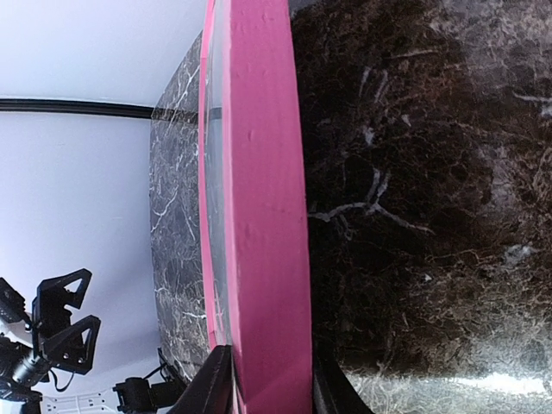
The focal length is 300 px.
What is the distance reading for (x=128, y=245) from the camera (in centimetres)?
77.7

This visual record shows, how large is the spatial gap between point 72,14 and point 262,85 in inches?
22.91

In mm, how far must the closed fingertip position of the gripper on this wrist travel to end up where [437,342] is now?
113

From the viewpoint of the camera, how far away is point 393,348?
0.545ft

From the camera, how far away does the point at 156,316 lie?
0.789m

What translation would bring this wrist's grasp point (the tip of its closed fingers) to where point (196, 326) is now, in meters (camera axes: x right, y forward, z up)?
(-0.124, 0.376, -0.151)

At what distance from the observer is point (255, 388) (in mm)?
71

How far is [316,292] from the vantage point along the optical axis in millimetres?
230

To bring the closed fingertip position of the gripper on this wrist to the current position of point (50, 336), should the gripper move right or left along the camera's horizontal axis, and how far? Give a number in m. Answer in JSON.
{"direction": "left", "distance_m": 0.271}

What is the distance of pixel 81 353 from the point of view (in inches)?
10.66

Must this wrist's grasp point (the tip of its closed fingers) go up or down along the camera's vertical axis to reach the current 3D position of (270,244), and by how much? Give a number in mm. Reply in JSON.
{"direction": "up", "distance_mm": 43}

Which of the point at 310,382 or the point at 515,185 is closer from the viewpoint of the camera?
the point at 310,382

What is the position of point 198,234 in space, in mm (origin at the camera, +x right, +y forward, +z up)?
(-107, 448, -41)

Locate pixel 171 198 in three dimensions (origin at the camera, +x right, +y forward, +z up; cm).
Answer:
(-19.7, 58.0, 1.8)

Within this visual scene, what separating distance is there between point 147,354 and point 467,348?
0.856 metres

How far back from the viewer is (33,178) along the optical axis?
641 millimetres

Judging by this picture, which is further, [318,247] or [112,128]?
[112,128]

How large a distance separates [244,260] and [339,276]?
0.154 m

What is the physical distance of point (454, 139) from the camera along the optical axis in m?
0.137

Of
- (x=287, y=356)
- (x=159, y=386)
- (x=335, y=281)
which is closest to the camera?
(x=287, y=356)

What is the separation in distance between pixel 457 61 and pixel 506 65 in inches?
1.19

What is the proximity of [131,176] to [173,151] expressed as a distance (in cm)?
31.8

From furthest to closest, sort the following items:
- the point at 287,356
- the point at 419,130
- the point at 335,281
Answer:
the point at 335,281 > the point at 419,130 > the point at 287,356

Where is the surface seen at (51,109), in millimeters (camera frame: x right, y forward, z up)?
(-634, 670, 285)

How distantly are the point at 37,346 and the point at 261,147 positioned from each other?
37.0 cm

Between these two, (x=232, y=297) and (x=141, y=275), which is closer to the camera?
(x=232, y=297)

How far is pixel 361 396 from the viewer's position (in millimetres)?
182
